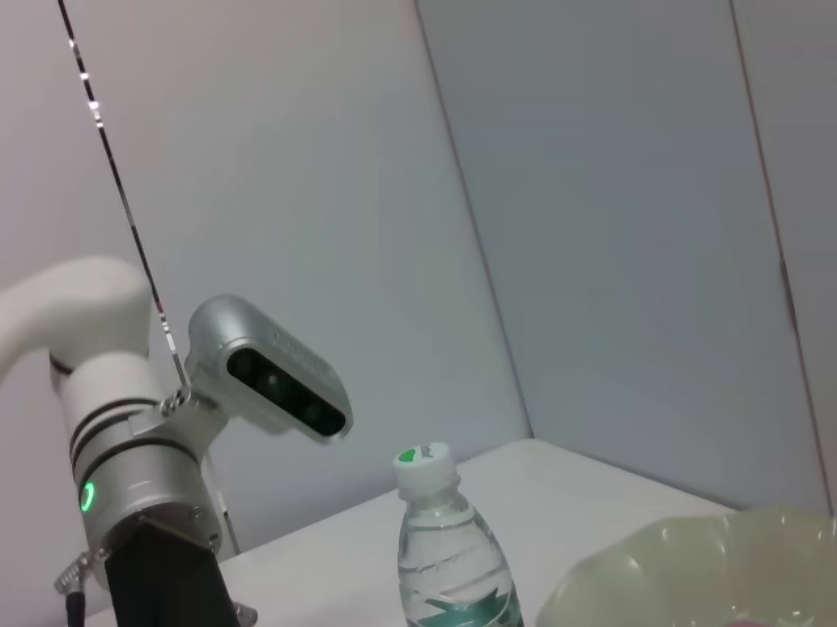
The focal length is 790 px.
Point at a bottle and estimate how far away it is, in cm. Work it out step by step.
Location: (447, 555)
Opposite edges: (397, 548), (491, 532)
Size in pixels = sqrt((491 - 397)^2 + (548 - 532)^2) = 95 px
Physical size ≈ 5.0 cm
Depth = focal length * physical size / size in pixels = 790 * 5.0 / 95 = 41.6 cm
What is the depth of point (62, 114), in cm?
76.4
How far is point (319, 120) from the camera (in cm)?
84.1
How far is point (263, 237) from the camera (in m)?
0.828
